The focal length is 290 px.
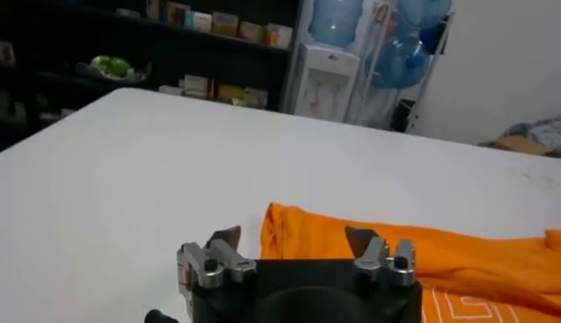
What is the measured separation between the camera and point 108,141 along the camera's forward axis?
38.6cm

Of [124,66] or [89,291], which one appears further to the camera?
[124,66]

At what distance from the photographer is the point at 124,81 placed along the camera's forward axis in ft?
5.197

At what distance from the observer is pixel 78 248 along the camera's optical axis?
0.226 metres

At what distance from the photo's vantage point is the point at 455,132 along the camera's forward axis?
7.176 ft

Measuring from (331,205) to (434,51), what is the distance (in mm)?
1592

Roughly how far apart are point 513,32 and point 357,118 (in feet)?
3.736

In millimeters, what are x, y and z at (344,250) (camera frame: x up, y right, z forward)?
(-83, 59, 278)

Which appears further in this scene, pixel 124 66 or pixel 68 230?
pixel 124 66

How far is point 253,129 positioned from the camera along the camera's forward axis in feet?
1.737

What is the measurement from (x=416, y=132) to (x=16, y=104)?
2.686 m

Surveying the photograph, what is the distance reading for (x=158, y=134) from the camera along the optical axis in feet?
1.427

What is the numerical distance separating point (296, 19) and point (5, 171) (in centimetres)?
173.8

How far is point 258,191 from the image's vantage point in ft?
1.148

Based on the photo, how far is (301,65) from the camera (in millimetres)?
1619

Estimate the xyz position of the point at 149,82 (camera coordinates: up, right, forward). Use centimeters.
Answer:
(51.2, -84.3, 180.7)

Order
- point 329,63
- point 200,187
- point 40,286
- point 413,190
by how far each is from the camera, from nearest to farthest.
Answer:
point 40,286, point 200,187, point 413,190, point 329,63

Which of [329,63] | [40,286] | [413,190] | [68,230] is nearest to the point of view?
[40,286]

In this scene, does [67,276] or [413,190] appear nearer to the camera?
[67,276]

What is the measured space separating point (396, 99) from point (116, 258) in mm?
2080

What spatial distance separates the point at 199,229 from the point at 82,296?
0.101 metres

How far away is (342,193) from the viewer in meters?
0.384

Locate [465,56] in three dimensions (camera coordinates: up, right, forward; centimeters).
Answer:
(73.0, 123.6, 193.8)
